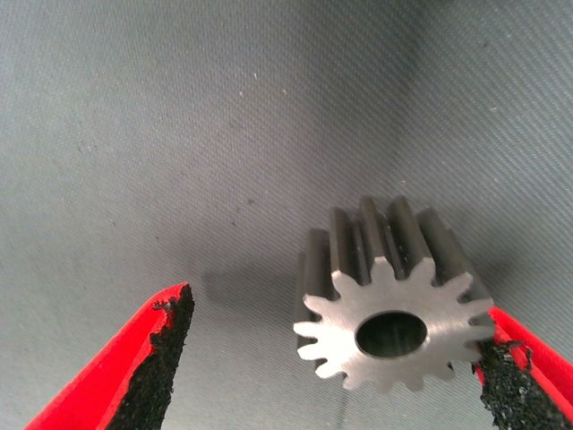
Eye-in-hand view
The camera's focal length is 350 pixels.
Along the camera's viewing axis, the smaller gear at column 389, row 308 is 2.8 in out.
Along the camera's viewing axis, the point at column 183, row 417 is 5.8 in out.
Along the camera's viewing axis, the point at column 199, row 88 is 2.9 in out.
